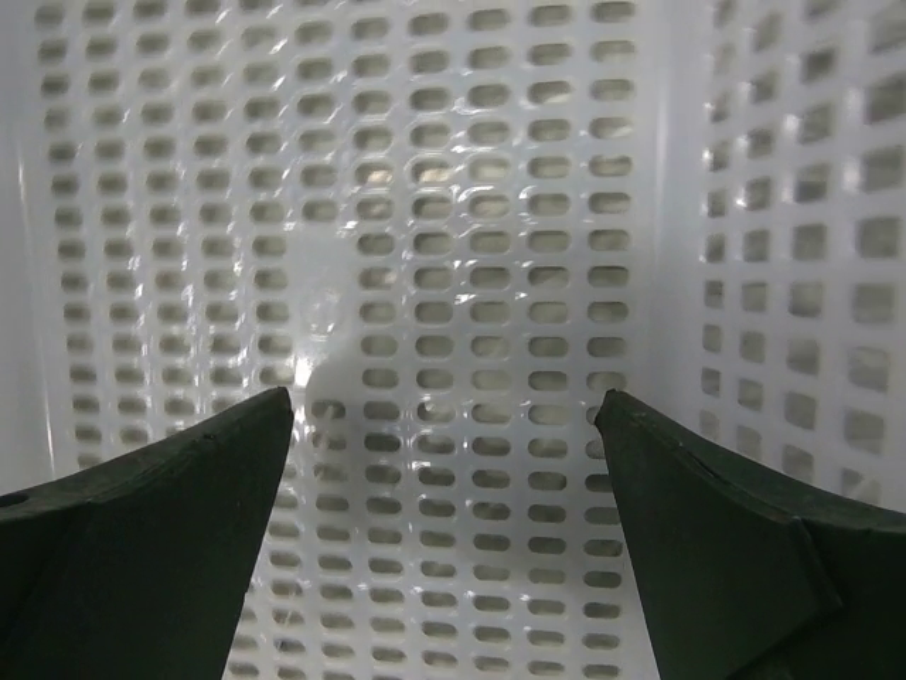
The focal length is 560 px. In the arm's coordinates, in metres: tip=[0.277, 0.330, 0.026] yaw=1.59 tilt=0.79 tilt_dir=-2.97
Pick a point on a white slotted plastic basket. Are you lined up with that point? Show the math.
White slotted plastic basket: pixel (455, 218)
Going straight down, the gripper lands at: (453, 395)
Error right in the image ≈ 0.001 m
Error up in the image ≈ 0.050 m
Image right, in the arm's axes = (cos(yaw), sin(yaw)) = (cos(1.59), sin(1.59)) = (-0.019, 1.000)
Image up, in the arm's axes = (-sin(yaw), cos(yaw)) = (-1.000, -0.019)
Move = error right × image right + error up × image up = 0.001 × (-0.019, 1.000) + 0.050 × (-1.000, -0.019) = (-0.050, 0.000) m
Target = tip + move = (0.277, 0.330) + (-0.050, 0.000) = (0.227, 0.330) m
Distance to move = √((-0.050)² + 0.000²) = 0.050 m
Lined up (within 0.02 m)? 0.050 ≥ 0.02, so no
